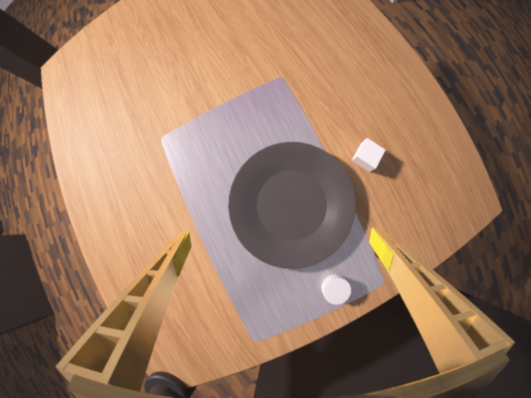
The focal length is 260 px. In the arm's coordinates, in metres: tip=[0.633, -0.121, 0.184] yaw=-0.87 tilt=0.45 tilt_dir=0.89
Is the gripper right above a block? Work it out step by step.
Block: pixel (368, 155)
Where the gripper would land: (286, 223)
Error right in the picture ~ 0.122 m
Error up in the picture ~ 0.095 m
Picture right, in the arm's axes = (cos(yaw), sin(yaw)) = (cos(-0.87), sin(-0.87)) = (0.645, -0.764)
Picture up, in the arm's axes = (-sin(yaw), cos(yaw)) = (0.764, 0.645)
Move = error right * picture right + error up * picture up = 0.122 * (0.645, -0.764) + 0.095 * (0.764, 0.645) = (0.151, -0.032) m
New position = tip + move = (0.633, -0.121) + (0.151, -0.032) = (0.784, -0.153) m
Distance to move = sqrt(0.151**2 + (-0.032)**2) = 0.154 m
Lined up (within 0.02 m)? 0.154 >= 0.02, so no
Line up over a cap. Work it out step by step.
Cap: pixel (336, 289)
Where the gripper would land: (286, 223)
Error right in the picture ~ 0.071 m
Error up in the picture ~ -0.097 m
Picture right, in the arm's axes = (cos(yaw), sin(yaw)) = (cos(-0.87), sin(-0.87)) = (0.645, -0.764)
Picture up, in the arm's axes = (-sin(yaw), cos(yaw)) = (0.764, 0.645)
Move = error right * picture right + error up * picture up = 0.071 * (0.645, -0.764) + (-0.097) * (0.764, 0.645) = (-0.028, -0.117) m
New position = tip + move = (0.633, -0.121) + (-0.028, -0.117) = (0.605, -0.238) m
Distance to move = sqrt((-0.028)**2 + (-0.117)**2) = 0.120 m
Lined up already (within 0.02 m)? 0.120 >= 0.02, so no
